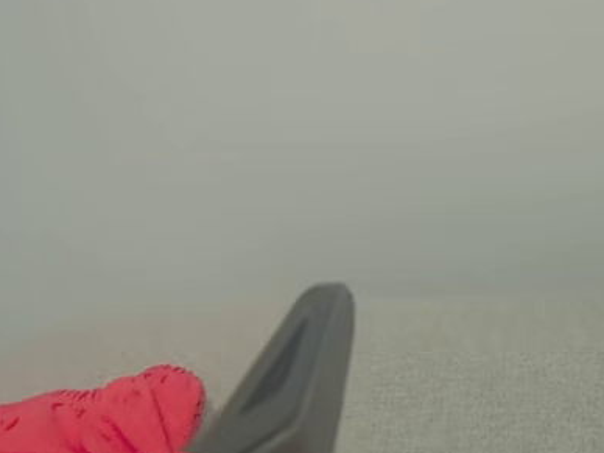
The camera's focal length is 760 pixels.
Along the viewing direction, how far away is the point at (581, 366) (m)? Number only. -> 0.375
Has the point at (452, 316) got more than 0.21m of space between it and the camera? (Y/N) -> Y
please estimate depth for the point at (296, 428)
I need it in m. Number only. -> 0.081
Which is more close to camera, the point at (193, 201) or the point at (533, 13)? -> point at (533, 13)
